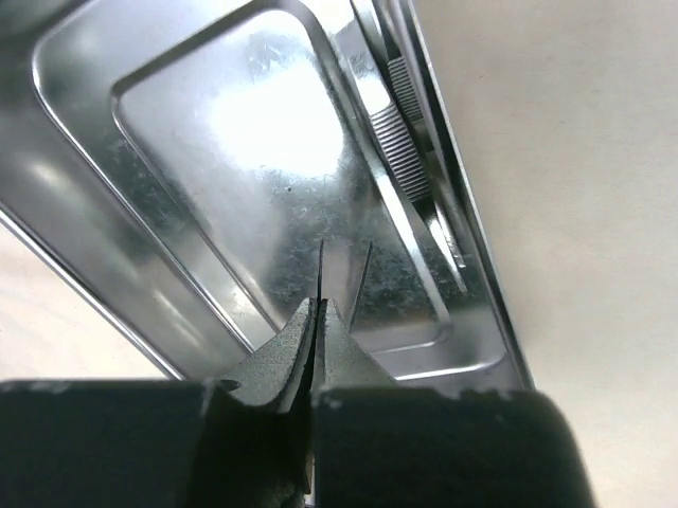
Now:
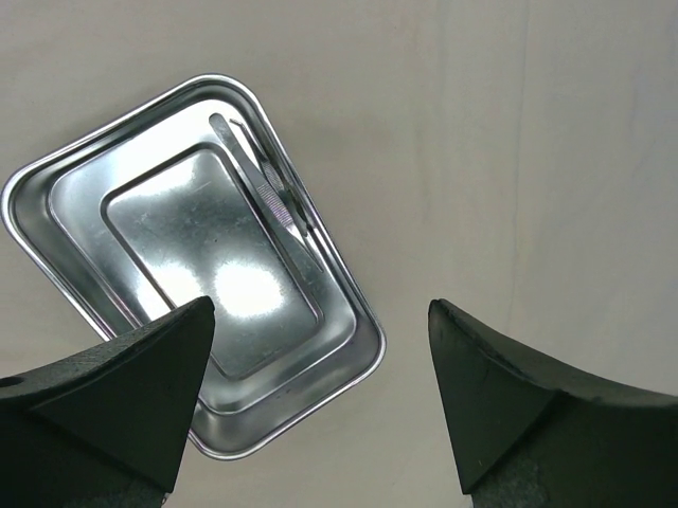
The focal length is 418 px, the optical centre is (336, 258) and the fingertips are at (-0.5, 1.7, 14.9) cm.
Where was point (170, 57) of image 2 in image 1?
out of view
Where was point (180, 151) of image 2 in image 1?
[238, 8]
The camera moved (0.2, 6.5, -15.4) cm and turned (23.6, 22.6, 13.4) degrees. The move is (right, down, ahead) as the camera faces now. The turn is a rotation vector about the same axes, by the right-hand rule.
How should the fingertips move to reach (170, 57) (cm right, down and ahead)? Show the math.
Match in image 1: out of view, so can't triangulate
Depth by eye: about 26.9 cm
Right of the camera: about -10.9 cm
Down from the camera: about -13.1 cm
From the fingertips = (right, down, depth) - fingertips = (-10.9, -13.1, 26.9) - (-0.5, 1.7, 14.9) = (-10.4, -14.8, 12.0) cm
Would closing now pinch that exact spot? no
